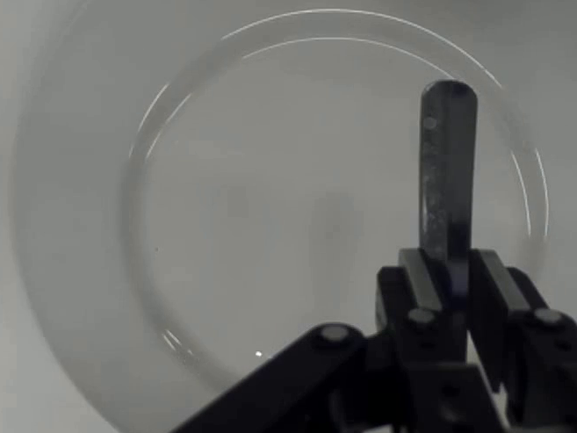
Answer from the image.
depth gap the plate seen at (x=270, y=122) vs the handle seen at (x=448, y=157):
9cm
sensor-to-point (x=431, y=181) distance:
17cm
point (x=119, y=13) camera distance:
23cm
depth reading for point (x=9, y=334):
29cm
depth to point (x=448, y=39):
23cm
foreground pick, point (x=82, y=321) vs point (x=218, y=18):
point (x=218, y=18)
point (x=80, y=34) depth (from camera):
23cm
